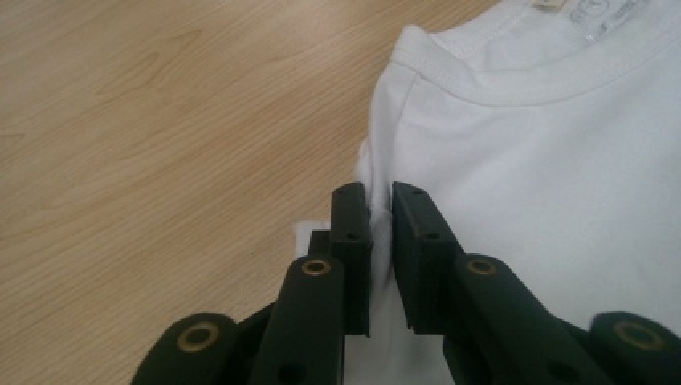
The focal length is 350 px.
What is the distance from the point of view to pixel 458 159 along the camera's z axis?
111 millimetres

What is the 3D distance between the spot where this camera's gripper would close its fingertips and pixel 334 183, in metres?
0.03

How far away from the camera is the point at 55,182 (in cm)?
15.1

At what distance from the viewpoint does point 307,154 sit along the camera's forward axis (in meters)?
0.14

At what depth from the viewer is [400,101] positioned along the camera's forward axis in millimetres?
129

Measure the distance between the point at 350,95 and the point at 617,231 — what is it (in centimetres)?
10.6

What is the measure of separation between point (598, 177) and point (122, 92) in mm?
202

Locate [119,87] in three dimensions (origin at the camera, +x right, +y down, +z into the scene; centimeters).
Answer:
(-11.2, -5.3, 17.4)

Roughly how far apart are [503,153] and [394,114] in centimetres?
3.9

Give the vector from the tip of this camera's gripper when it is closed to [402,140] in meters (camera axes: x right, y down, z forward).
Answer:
(0.011, -0.025, 0.005)

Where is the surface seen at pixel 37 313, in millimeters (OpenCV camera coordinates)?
(-109, 44, 124)

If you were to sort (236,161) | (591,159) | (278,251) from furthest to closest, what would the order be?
(236,161) > (278,251) > (591,159)

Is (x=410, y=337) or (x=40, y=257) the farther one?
(x=40, y=257)

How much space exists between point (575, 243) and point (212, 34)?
0.19 m

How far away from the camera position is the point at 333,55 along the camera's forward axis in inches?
6.50

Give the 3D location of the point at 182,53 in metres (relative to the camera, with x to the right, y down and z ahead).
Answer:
(-0.083, -0.072, 0.180)

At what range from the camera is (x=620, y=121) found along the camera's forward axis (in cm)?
10.9

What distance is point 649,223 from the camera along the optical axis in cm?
9.2

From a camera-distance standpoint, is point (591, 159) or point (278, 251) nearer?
point (591, 159)

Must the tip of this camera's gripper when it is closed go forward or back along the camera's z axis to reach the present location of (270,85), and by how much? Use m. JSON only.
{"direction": "forward", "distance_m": 0.048}

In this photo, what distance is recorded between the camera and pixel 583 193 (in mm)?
98

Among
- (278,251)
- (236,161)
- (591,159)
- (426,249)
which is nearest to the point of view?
(426,249)

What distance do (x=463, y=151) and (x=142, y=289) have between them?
0.396 ft

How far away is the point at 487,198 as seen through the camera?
101 mm

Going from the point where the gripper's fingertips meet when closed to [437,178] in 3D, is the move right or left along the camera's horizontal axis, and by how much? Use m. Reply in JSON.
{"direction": "right", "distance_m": 0.020}

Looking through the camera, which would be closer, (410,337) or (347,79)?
(410,337)

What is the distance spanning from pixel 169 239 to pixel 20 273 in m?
0.06
